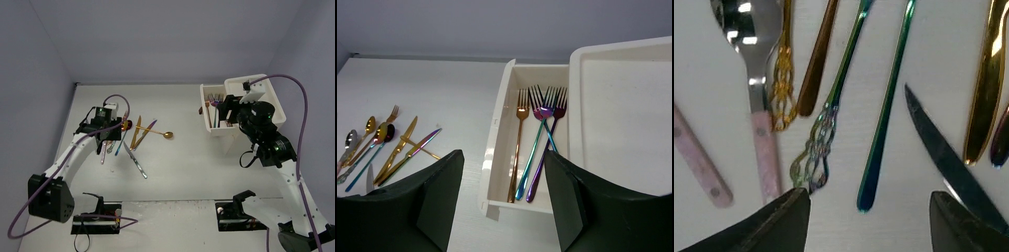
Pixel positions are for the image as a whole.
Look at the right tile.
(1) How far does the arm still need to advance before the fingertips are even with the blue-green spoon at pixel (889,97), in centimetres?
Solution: 10.6
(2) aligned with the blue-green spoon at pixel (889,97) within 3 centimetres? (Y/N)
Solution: N
